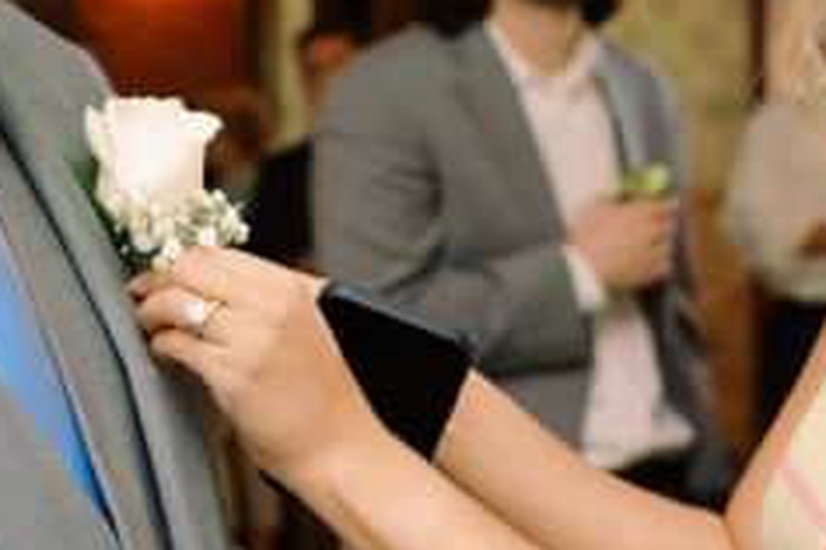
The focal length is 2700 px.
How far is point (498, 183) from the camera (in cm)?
234.2
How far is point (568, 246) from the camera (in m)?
2.310
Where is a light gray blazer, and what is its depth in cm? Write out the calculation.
Location: (491, 239)
Endpoints: (400, 36), (694, 495)
Size in pixels = √((694 − 400)² + (495 − 36)²) = 545 px
True size ≈ 47.1 cm
Depth = focal length × true size / size in pixels = 2700 × 47.1 / 545 = 233.3 cm
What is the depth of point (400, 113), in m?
2.355
